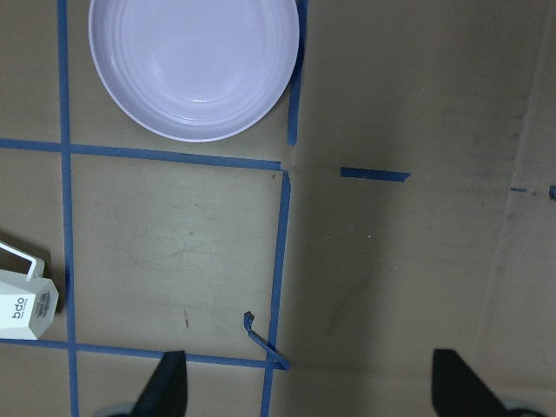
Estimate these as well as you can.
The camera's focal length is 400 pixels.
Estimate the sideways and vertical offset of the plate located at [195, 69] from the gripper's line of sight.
left 9.8 cm, up 17.2 cm
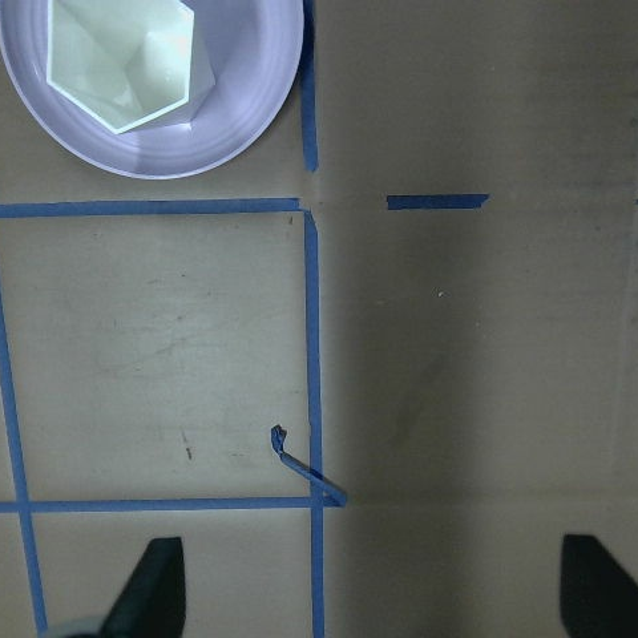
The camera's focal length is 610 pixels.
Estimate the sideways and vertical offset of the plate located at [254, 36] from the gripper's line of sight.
left 6.2 cm, up 22.2 cm
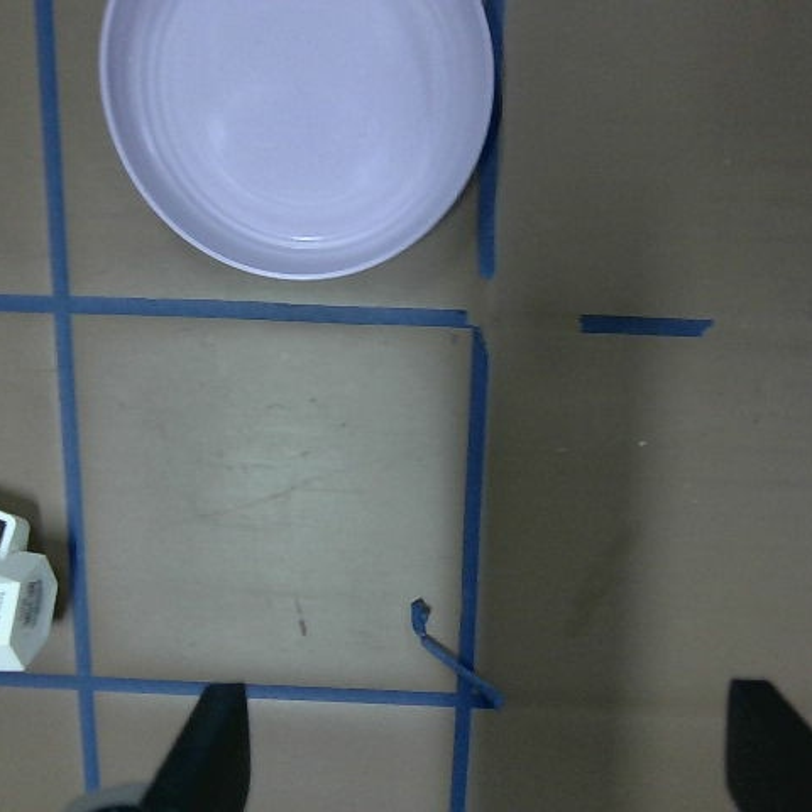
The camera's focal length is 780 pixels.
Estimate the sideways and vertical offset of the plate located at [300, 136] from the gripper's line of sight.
left 8.3 cm, up 17.6 cm
